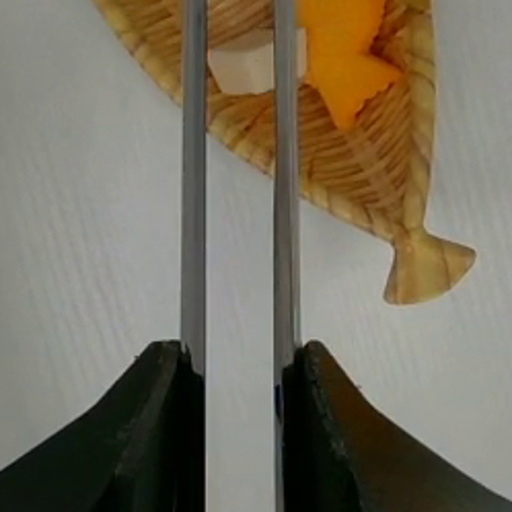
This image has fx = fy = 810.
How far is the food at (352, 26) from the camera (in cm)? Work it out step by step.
Real size ≈ 2.4 cm
Edges: (309, 37), (381, 20)
Apparent size = sqrt((381 - 309)^2 + (37 - 20)^2) = 74 px
Distance from the camera = focal length * real size / apparent size = 810 * 2.4 / 74 = 26.3 cm
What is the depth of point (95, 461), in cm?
9.1
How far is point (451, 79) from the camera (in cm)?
29.5
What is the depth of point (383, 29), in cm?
26.9
